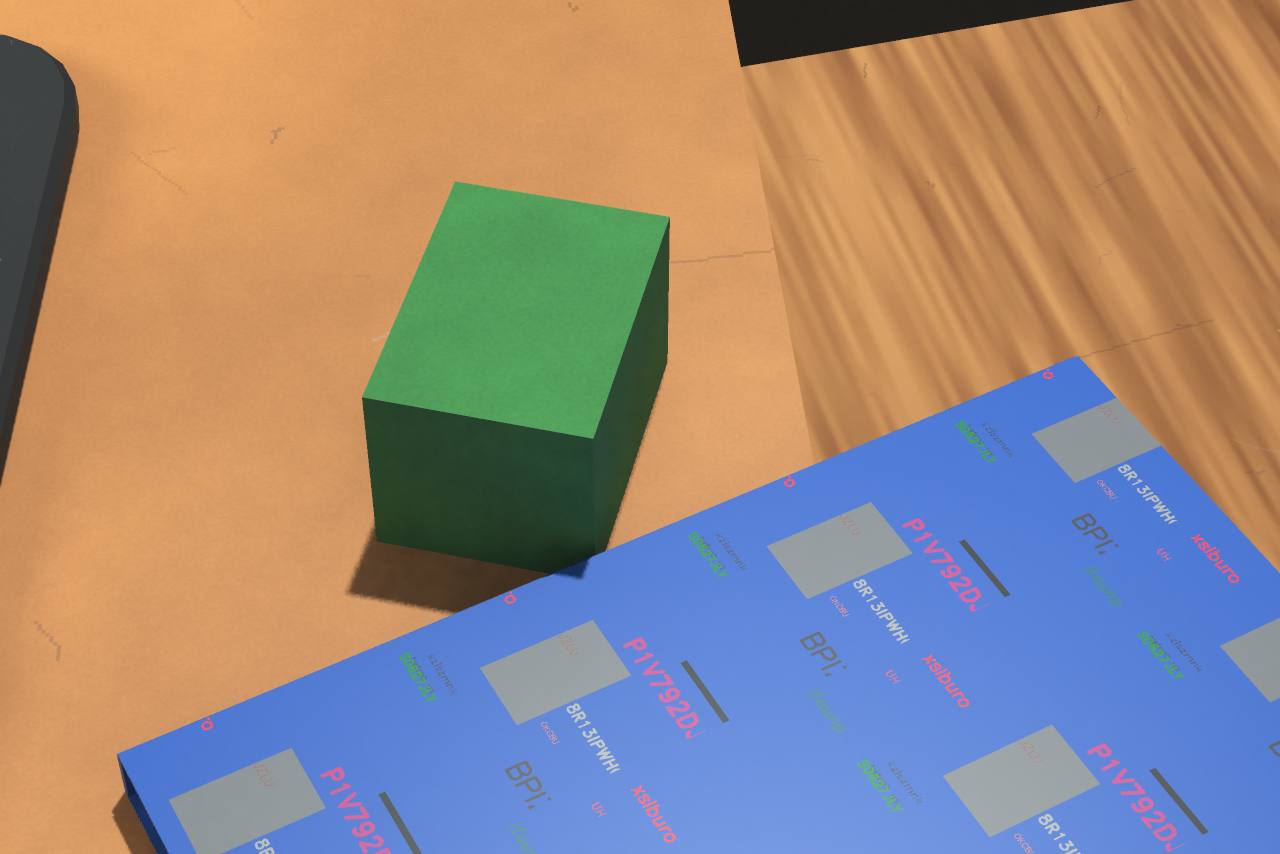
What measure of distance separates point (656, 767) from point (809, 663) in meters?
0.03

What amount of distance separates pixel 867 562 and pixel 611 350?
5.9cm

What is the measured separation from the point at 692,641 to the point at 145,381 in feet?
0.42

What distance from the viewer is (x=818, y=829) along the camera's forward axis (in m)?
0.44

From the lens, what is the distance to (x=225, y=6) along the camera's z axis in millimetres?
608

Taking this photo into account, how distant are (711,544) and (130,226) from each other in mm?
153

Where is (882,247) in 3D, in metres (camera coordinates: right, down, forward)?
(0.050, -0.037, 0.555)

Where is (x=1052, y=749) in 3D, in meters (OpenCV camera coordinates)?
(0.069, 0.054, 0.453)

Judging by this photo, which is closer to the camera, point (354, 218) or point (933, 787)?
point (933, 787)

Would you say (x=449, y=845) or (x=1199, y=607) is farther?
(x=1199, y=607)

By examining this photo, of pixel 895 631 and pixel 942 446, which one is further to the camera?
pixel 942 446

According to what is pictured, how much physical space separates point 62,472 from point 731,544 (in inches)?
5.08

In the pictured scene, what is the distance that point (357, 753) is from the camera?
452 millimetres

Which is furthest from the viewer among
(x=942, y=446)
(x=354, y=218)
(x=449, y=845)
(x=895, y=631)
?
(x=354, y=218)

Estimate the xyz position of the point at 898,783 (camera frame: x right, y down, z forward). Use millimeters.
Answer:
(43, 59, 448)

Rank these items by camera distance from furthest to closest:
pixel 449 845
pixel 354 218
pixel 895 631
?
pixel 354 218 > pixel 895 631 > pixel 449 845

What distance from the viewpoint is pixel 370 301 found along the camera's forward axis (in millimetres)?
543

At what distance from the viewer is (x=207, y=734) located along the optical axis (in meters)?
0.45

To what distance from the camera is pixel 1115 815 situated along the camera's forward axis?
44.4cm

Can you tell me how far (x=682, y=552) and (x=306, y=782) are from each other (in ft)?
0.26

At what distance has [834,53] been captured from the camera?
597mm

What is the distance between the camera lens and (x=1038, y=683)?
46.2 cm

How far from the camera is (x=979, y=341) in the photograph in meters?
0.54
